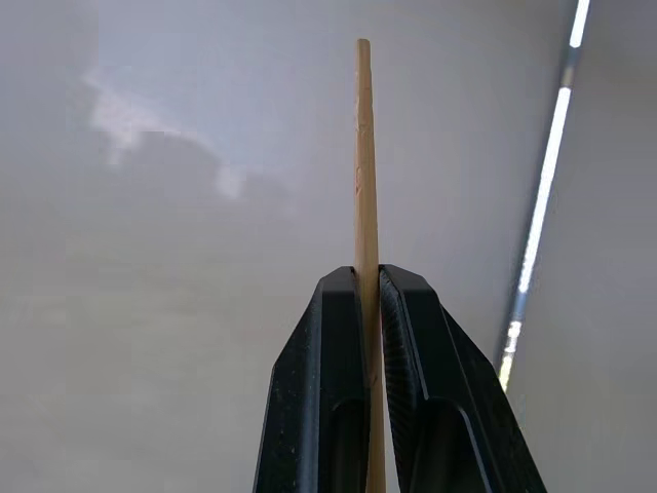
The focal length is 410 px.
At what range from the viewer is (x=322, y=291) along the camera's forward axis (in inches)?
3.02

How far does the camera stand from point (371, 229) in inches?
3.94

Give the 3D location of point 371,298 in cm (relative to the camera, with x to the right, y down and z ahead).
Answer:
(1.0, 1.1, 9.2)

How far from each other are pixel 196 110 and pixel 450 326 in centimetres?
49.0

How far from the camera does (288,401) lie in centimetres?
6.1

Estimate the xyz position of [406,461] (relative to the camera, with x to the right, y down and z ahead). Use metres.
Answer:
(0.013, 0.035, 0.067)

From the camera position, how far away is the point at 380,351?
0.302ft

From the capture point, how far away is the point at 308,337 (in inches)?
2.73

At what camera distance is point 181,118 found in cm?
48.8

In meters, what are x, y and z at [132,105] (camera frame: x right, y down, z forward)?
(-0.229, -0.171, 0.477)

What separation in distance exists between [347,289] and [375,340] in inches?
0.79

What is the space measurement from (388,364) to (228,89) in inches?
19.29

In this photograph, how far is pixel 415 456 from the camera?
6.5 centimetres

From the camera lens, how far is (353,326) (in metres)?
0.068

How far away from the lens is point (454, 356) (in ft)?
0.216
